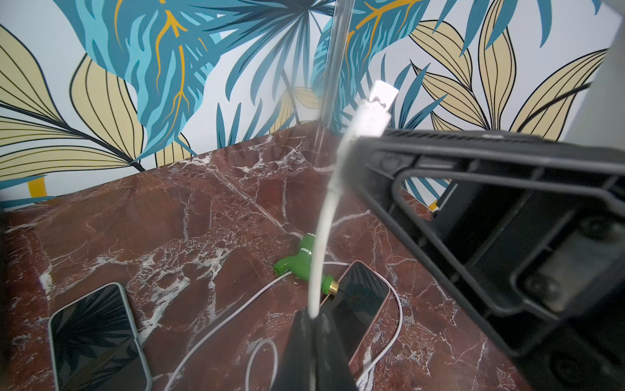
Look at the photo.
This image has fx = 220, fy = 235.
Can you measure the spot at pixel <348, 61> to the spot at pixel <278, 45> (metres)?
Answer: 0.21 metres
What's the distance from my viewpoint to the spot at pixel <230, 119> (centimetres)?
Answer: 55 centimetres
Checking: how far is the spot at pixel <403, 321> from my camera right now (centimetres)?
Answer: 35 centimetres
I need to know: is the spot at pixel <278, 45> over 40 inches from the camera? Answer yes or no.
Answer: no
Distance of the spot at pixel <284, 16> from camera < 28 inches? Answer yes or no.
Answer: yes
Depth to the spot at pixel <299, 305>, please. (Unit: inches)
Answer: 13 inches
